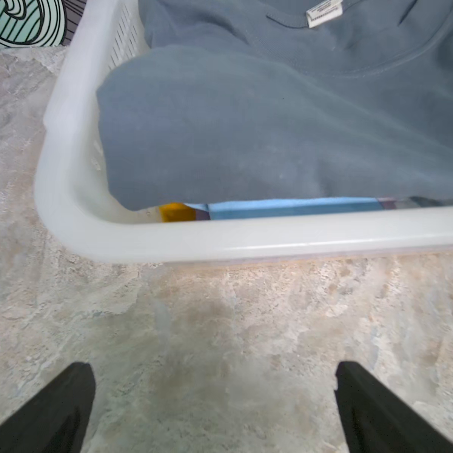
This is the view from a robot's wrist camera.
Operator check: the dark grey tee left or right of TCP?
Looks like right.
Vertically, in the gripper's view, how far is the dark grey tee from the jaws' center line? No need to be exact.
84 mm up.
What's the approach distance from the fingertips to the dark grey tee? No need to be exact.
Roughly 119 mm ahead of the tips.
